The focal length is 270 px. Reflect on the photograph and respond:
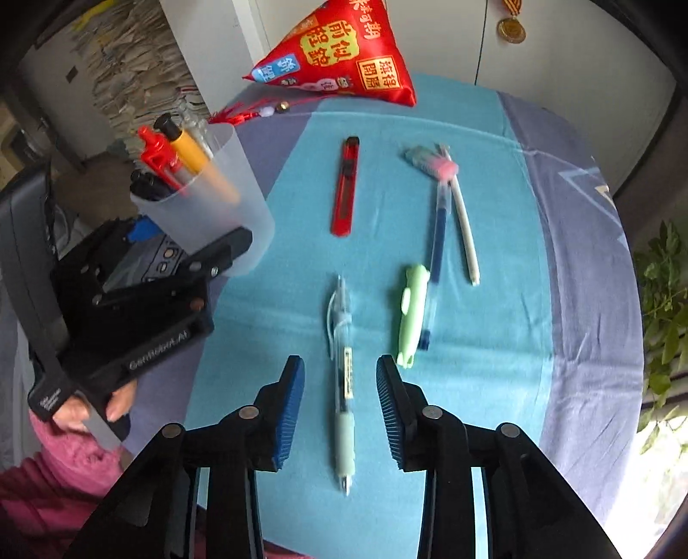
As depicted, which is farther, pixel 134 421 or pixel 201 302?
pixel 134 421

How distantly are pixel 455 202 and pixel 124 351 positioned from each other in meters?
0.243

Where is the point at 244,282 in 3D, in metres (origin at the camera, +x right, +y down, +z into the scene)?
(-0.073, -0.009, 0.191)

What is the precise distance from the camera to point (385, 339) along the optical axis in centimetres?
16.6

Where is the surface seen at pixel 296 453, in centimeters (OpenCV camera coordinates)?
(-2.8, 10.0, 14.4)

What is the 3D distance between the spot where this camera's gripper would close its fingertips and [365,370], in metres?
0.035

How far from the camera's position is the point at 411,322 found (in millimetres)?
157

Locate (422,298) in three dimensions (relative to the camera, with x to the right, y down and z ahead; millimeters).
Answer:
(51, 3, 163)

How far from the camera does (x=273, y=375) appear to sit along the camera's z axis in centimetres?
16.4

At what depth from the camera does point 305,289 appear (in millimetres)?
185

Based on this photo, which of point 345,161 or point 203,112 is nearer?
point 345,161

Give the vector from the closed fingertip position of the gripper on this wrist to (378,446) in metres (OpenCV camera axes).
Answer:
(0.021, 0.056, 0.012)

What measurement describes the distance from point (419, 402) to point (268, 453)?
53 mm

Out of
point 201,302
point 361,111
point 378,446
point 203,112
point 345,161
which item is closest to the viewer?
point 201,302

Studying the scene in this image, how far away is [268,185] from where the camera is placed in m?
0.230

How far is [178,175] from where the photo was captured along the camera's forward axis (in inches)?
3.88

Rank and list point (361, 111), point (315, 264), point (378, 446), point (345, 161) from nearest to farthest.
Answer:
1. point (378, 446)
2. point (315, 264)
3. point (345, 161)
4. point (361, 111)

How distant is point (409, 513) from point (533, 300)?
174 mm

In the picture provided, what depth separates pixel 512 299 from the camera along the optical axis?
0.165 meters

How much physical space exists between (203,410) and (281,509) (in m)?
0.089

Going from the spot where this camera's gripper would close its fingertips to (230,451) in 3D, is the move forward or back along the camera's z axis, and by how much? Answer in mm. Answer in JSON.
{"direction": "back", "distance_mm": 68}

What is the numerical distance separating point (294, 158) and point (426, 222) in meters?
0.146

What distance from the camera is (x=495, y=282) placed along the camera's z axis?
0.172m

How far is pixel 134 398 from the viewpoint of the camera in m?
0.164

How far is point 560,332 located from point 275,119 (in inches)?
14.84

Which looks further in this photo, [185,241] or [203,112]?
[203,112]

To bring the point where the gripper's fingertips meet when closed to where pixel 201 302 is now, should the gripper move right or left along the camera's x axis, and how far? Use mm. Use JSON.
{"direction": "left", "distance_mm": 66}
